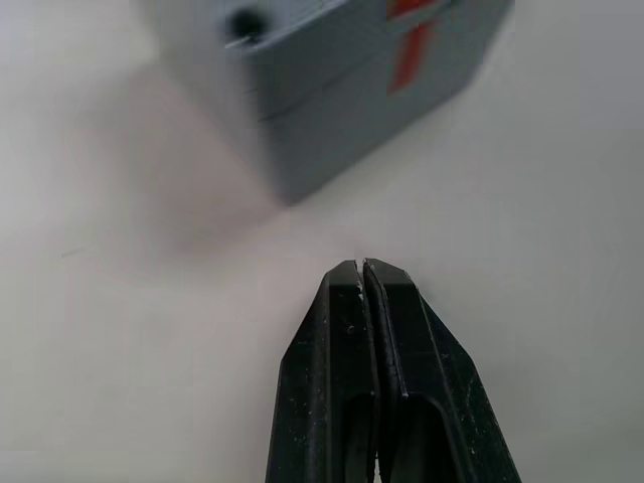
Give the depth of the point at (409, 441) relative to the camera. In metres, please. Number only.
0.060
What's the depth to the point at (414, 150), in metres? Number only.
0.117
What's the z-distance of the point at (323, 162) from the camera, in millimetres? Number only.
103
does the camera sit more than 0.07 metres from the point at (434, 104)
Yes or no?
yes
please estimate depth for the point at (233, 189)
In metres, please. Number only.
0.111
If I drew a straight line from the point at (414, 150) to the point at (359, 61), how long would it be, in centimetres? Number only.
4.2
